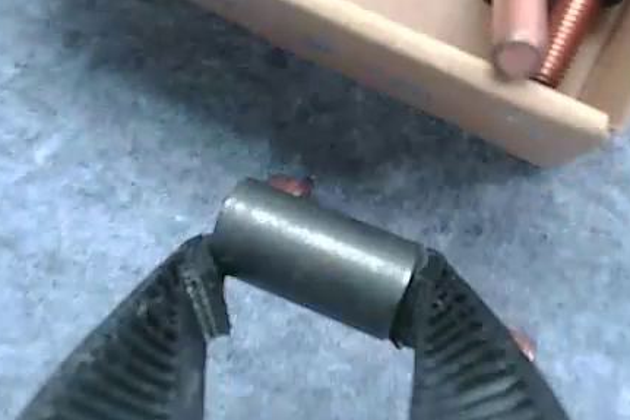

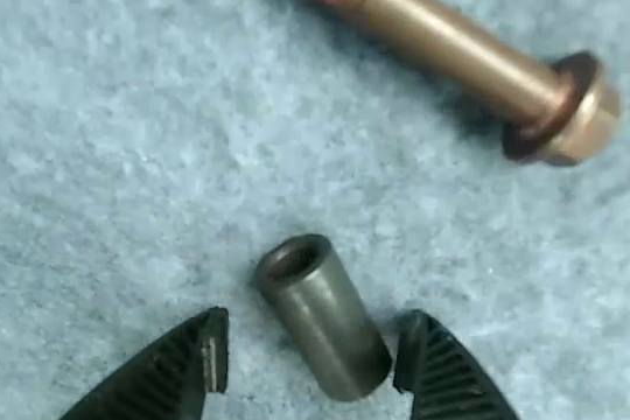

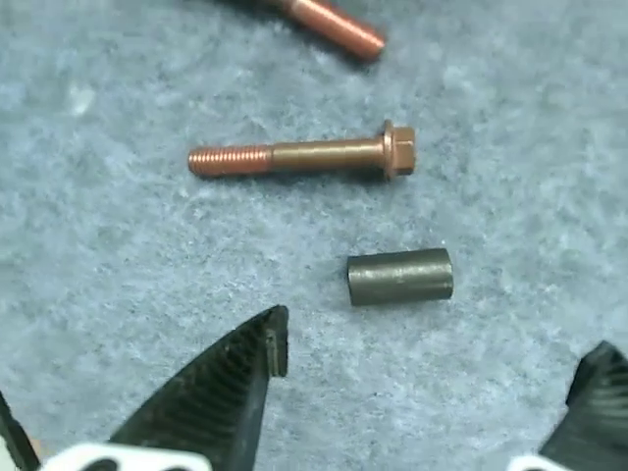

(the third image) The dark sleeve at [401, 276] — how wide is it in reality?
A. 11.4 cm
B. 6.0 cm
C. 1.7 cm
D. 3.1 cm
C

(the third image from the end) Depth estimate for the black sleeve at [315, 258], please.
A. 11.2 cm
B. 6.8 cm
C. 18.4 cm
A

